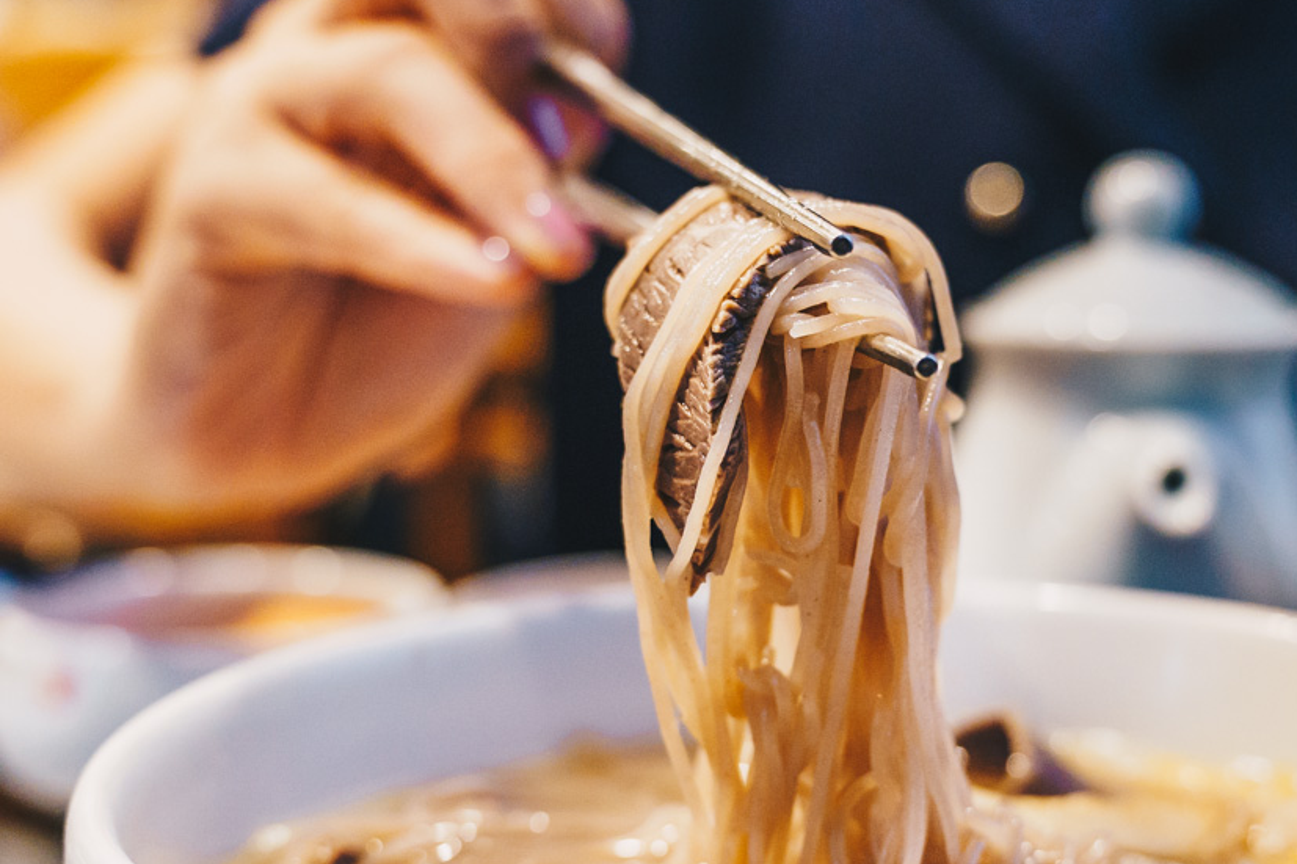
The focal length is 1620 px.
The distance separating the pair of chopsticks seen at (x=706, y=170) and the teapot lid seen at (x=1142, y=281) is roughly 12 centimetres.
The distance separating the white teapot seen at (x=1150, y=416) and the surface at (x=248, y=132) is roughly 17 centimetres.
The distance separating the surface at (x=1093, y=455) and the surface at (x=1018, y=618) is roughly 4 centimetres.
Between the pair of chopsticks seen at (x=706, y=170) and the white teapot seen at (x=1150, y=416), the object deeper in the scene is the white teapot.
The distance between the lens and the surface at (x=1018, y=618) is 28 centimetres.
